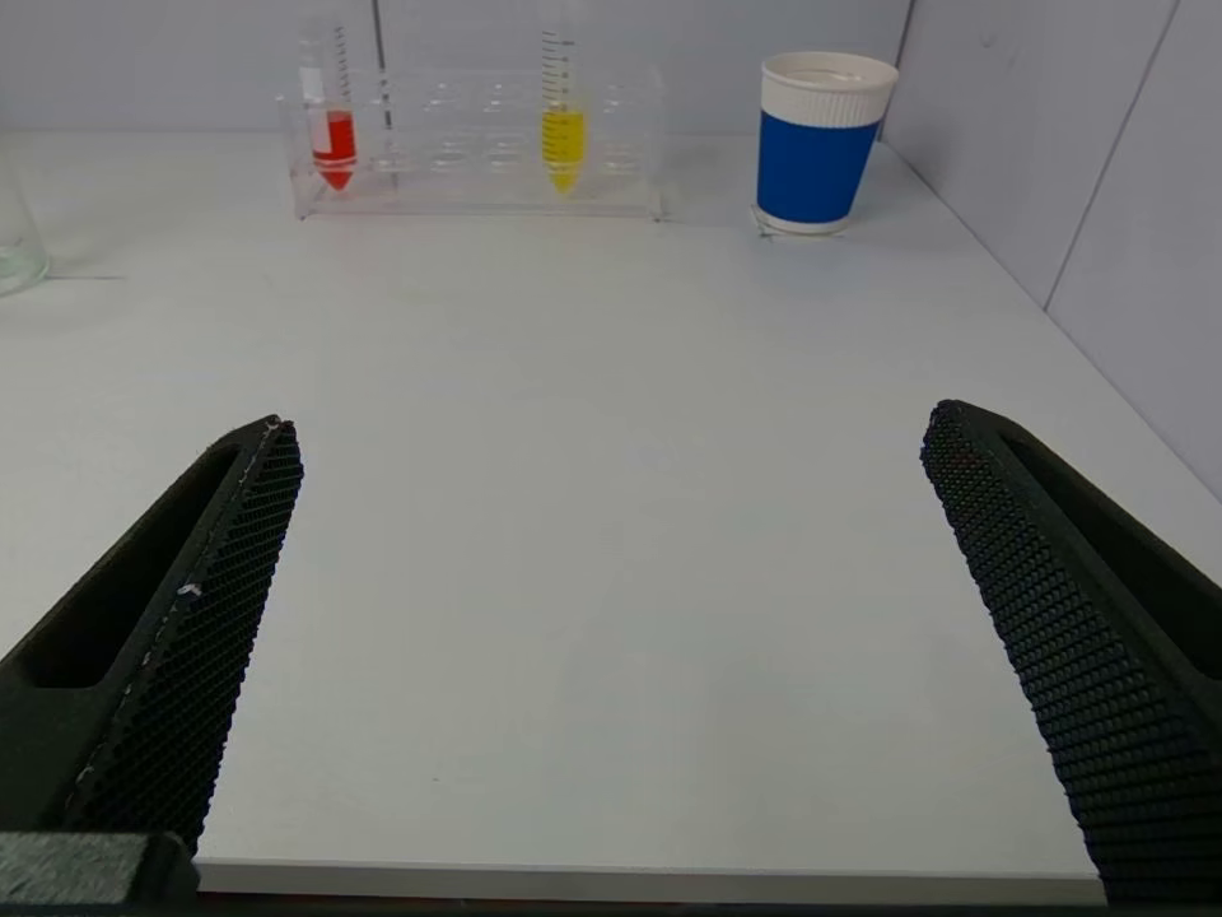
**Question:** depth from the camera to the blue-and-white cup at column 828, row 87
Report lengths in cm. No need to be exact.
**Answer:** Maybe 46 cm.

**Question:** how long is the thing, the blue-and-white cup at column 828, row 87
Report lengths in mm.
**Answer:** I'd say 110 mm.

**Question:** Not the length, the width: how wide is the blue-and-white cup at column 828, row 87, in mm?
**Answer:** Somewhere near 63 mm.

